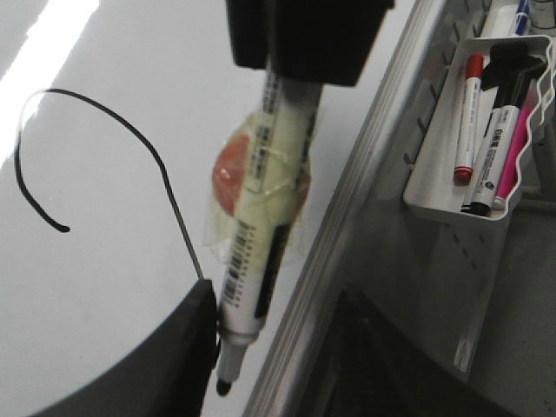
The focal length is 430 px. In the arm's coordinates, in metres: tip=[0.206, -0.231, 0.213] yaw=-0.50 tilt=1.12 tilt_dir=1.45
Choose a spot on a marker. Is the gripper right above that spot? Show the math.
Marker: at (473, 69)
Spot straight below the gripper: (277, 313)
Offset right in the picture ~ 0.065 m
Offset up in the picture ~ 0.330 m
Picture right, in the arm's axes = (cos(yaw), sin(yaw)) = (cos(-0.50), sin(-0.50)) = (0.878, -0.479)
Picture up, in the arm's axes = (-sin(yaw), cos(yaw)) = (0.479, 0.878)
Move = offset right * picture right + offset up * picture up = 0.065 * (0.878, -0.479) + 0.330 * (0.479, 0.878) = (0.215, 0.259) m
Target = tip + move = (0.206, -0.231) + (0.215, 0.259) = (0.421, 0.028) m
Length of the move = sqrt(0.215**2 + 0.259**2) = 0.337 m
Lined up (within 0.02 m)? 0.337 >= 0.02, so no
